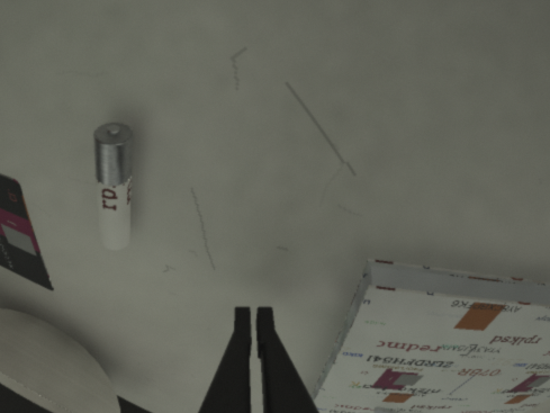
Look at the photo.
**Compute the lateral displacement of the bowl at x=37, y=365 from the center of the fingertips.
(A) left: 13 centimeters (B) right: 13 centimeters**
A

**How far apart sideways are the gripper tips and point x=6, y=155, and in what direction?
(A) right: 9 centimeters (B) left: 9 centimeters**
B

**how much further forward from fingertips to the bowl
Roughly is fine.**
2 centimeters

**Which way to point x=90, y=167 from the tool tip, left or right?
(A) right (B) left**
B

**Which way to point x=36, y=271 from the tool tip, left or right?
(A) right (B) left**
B

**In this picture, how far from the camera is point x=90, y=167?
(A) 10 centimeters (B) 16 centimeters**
A

